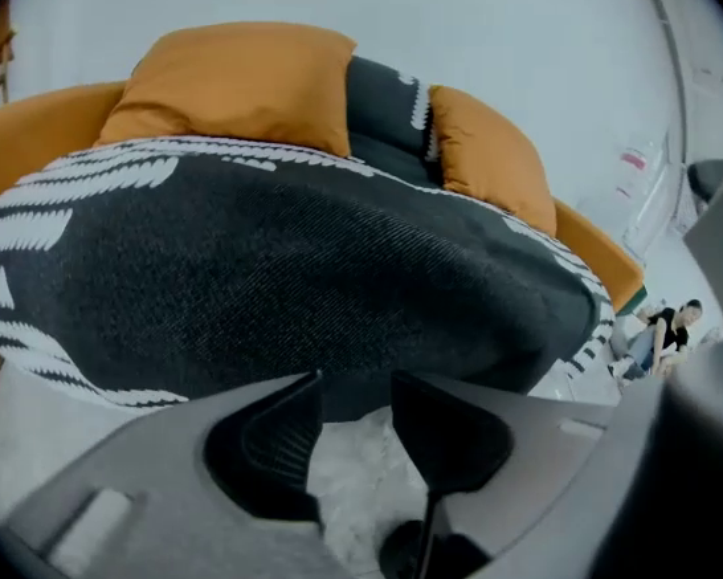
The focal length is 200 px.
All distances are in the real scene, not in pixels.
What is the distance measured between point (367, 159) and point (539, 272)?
15.83 inches

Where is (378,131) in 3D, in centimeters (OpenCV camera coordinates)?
(4.8, -44.0, 46.7)

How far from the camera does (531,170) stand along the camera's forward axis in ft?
1.51

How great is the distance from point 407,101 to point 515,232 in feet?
1.58

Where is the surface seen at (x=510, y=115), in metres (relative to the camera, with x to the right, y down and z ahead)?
(0.603, -0.682, 0.525)

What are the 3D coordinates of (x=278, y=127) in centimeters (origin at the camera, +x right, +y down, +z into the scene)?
(-13.9, -27.0, 26.2)

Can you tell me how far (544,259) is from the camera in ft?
0.84

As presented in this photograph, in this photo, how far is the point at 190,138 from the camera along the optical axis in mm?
217

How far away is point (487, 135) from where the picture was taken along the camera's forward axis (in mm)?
396

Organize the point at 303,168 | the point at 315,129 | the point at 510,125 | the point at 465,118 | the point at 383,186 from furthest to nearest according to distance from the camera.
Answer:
the point at 510,125
the point at 465,118
the point at 315,129
the point at 383,186
the point at 303,168

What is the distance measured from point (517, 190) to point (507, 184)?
0.04 metres

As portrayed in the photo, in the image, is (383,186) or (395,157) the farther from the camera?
(395,157)

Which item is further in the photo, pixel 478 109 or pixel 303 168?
pixel 478 109

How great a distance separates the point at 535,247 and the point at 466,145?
0.974 feet

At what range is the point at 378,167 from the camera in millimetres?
381

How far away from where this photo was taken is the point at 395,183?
0.28 metres

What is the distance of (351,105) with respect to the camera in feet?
1.36

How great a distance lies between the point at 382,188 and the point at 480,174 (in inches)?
13.12

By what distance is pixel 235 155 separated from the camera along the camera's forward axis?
0.638 ft

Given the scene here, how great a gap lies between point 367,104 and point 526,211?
1.788ft

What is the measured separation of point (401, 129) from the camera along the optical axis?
0.48m

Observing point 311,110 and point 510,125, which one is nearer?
point 311,110

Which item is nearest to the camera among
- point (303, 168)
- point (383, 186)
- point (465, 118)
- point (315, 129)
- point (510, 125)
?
point (303, 168)
